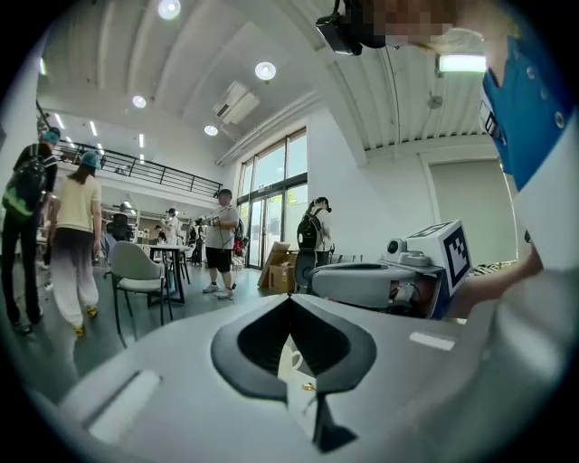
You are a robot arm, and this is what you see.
Q1. In this picture, how far from the camera is the point at 270,290? In feet, please. Return JSON.
A1. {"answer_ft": 7.9}

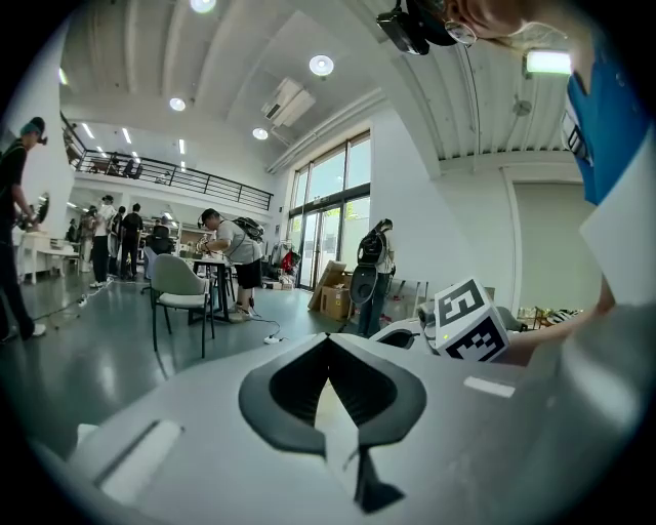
Q2. In this picture, how far from the camera is the point at 216,184? In feet, please. Return JSON.
A2. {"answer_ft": 14.4}

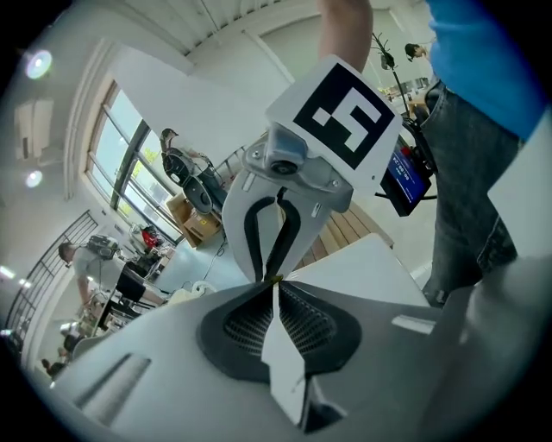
Q3. In this picture, how far from the camera is the point at 203,201? In feet, please. Return JSON.
A3. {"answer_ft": 4.5}

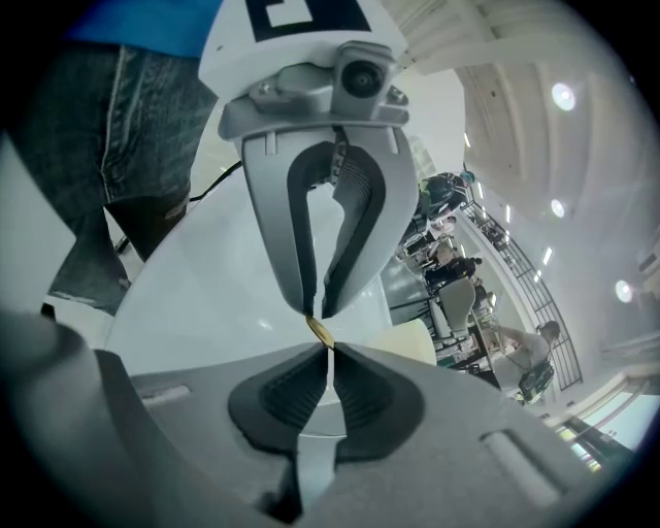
Q4. In this picture, how far from the camera is the point at 318,205? In feet, please. Return JSON.
A4. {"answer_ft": 1.5}

